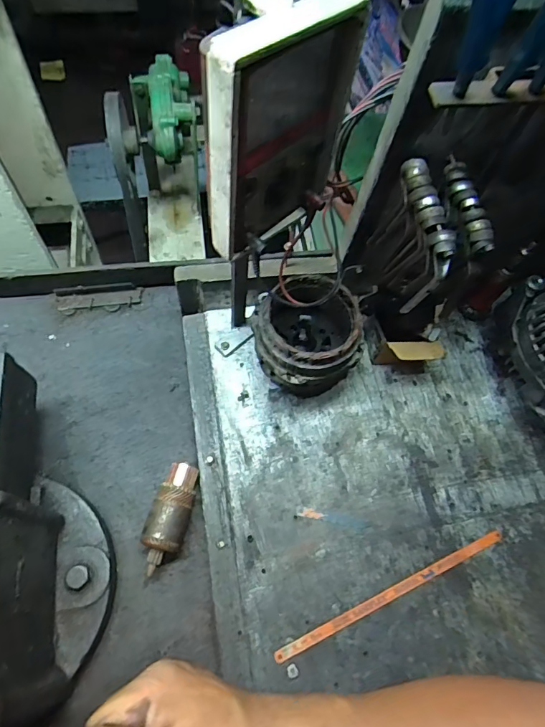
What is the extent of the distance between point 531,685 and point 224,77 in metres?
0.449

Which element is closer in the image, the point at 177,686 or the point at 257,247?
the point at 177,686

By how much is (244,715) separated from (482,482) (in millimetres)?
427

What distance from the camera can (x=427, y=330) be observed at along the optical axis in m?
0.588

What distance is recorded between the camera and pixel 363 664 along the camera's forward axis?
1.579ft

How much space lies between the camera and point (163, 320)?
2.249 feet

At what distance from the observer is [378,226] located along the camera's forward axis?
1.757 ft

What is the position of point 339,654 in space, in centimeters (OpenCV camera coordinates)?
(7.3, 31.9, 48.4)

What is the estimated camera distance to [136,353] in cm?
65.7

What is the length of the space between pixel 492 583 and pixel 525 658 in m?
0.078

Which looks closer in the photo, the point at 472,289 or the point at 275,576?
the point at 275,576

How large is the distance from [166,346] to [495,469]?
49.6cm

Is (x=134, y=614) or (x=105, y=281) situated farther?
(x=105, y=281)

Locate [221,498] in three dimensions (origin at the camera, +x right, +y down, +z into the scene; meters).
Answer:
(-0.063, 0.168, 0.548)

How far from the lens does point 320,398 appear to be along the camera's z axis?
61.1 cm

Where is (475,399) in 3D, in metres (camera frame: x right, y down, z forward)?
(0.290, 0.052, 0.631)

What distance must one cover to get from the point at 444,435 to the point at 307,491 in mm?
207

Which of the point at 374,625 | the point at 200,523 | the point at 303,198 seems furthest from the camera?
the point at 200,523

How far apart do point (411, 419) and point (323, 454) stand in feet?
0.449

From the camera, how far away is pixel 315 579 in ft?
1.681

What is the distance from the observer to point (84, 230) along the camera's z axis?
3.536 ft

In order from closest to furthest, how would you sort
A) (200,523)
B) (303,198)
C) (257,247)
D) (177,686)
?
(177,686)
(257,247)
(303,198)
(200,523)

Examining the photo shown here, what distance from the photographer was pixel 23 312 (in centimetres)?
65.4
